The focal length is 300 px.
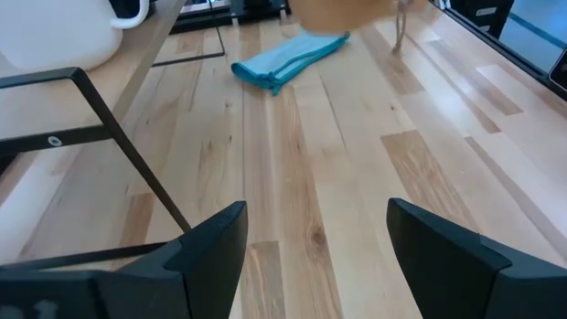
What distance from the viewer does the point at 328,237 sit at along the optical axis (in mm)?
271

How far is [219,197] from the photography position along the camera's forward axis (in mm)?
322

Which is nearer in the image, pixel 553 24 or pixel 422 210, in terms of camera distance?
pixel 422 210

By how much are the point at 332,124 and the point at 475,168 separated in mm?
167

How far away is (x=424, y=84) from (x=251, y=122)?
25.2 centimetres

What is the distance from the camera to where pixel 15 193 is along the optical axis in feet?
1.209

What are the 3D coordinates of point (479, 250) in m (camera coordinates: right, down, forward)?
(0.044, 0.020, 0.065)

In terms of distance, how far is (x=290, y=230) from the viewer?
0.281 m

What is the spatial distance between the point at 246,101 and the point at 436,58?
0.309 metres

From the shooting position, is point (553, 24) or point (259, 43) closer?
point (259, 43)

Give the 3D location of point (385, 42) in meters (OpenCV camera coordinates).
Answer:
(0.182, -0.209, 0.524)

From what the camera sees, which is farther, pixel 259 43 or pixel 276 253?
pixel 259 43

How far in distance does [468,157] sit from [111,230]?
388 millimetres

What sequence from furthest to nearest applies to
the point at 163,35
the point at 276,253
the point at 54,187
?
the point at 54,187
the point at 163,35
the point at 276,253

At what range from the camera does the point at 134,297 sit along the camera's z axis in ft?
0.144

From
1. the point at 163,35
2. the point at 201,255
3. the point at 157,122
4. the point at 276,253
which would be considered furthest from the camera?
the point at 157,122

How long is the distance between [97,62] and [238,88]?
260 millimetres

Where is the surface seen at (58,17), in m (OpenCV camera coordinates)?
(-0.147, -0.092, 0.194)

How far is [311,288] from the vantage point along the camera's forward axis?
0.241 meters

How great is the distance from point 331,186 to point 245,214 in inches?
8.65

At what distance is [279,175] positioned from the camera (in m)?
0.334

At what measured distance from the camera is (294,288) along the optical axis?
0.796 feet

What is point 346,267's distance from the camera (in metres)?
0.249
